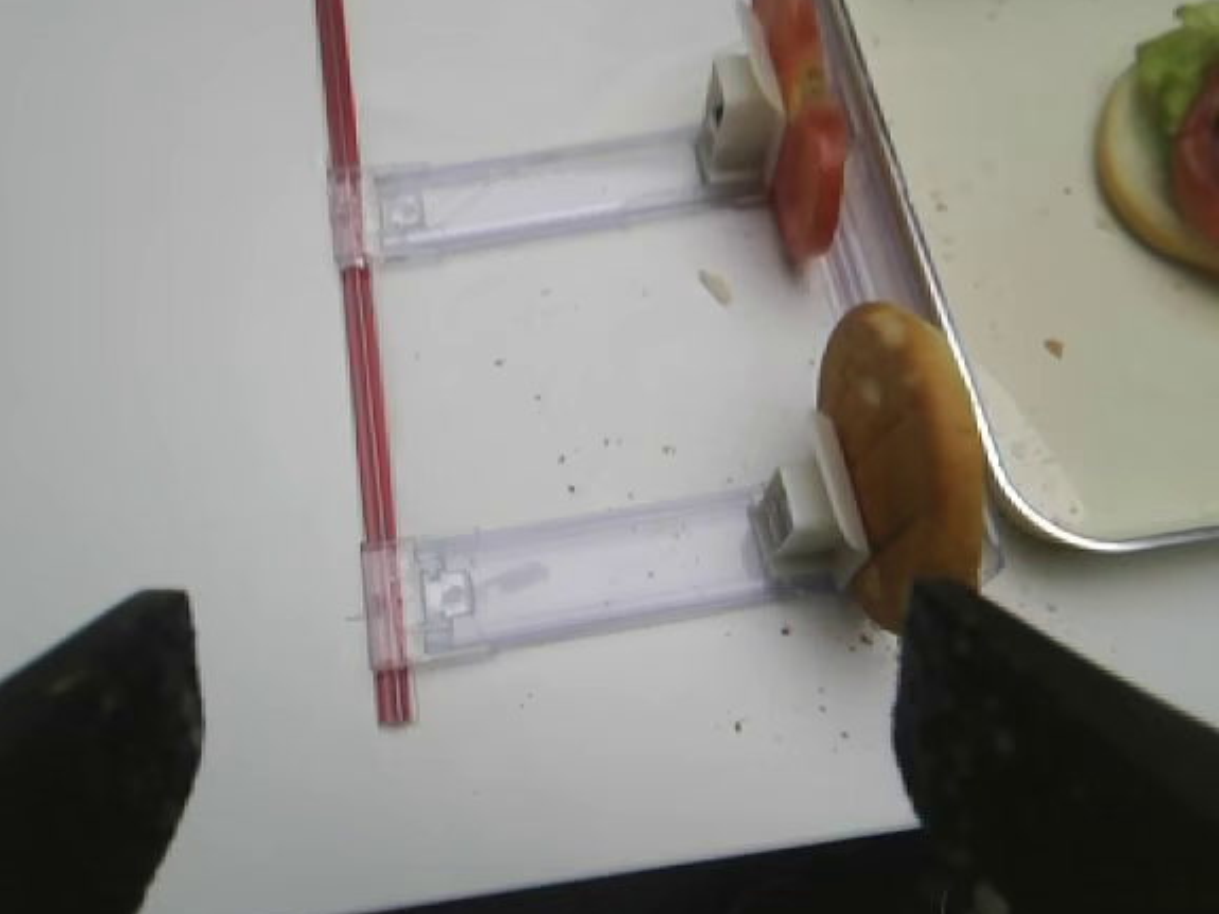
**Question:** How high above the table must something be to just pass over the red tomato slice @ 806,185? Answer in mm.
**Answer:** Its top is 55 mm up.

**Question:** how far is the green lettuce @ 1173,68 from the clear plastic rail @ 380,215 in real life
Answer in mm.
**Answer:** Somewhere around 269 mm.

